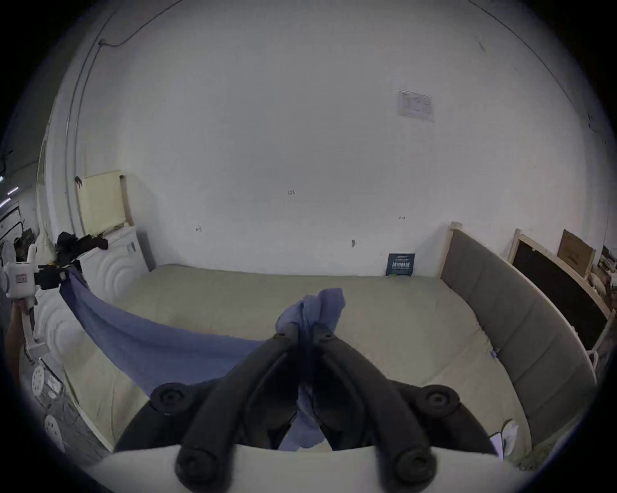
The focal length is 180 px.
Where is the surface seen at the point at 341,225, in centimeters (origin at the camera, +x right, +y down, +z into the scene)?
(17.3, -11.5, 95.9)

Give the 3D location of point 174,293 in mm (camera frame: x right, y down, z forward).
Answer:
(-749, 261, 826)

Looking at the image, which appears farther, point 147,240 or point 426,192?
point 147,240

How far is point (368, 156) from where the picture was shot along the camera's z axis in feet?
2.652

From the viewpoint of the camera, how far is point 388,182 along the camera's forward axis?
2.774ft

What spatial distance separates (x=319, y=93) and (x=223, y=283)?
44.93 inches

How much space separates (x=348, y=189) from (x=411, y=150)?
0.410 m

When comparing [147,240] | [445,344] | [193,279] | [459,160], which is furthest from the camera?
[147,240]

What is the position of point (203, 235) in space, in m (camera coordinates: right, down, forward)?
(-0.690, -0.076, 1.070)

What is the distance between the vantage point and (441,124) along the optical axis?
669 millimetres

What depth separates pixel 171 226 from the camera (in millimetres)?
1078

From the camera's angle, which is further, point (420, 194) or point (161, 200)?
point (161, 200)

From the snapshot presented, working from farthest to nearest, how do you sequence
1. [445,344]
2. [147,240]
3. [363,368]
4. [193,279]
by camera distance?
[147,240]
[193,279]
[445,344]
[363,368]

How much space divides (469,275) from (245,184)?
4.087 feet

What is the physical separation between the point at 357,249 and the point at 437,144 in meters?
0.758

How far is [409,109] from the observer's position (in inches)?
26.51

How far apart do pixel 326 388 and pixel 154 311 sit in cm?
102.5

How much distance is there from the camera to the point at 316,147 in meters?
0.818

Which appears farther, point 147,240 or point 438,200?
point 147,240

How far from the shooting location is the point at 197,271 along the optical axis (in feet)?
3.510

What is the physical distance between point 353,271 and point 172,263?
4.439 feet

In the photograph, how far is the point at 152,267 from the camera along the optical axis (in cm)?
122.7

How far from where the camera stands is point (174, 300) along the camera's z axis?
2.530ft
